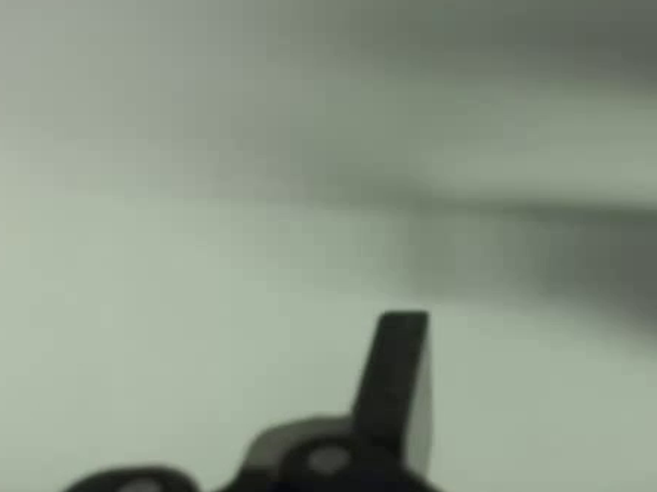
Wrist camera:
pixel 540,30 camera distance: 0.164 m.
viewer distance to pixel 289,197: 0.181 m.
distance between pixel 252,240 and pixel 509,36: 0.055 m.
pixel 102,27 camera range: 0.172 m.
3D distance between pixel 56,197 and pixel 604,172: 0.089 m.
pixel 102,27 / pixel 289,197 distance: 0.039 m.
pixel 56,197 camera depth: 0.186 m.
